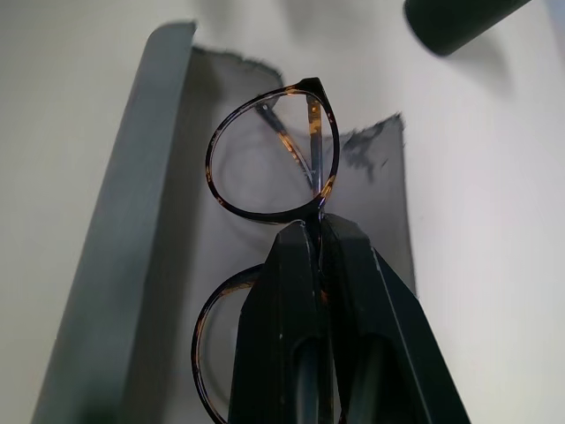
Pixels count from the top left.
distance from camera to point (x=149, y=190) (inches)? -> 4.0 in.
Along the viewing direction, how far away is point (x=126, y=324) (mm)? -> 89 mm.
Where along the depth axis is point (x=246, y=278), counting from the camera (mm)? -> 112 mm.
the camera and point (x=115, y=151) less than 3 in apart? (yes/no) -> No.
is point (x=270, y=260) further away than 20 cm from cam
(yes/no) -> No.
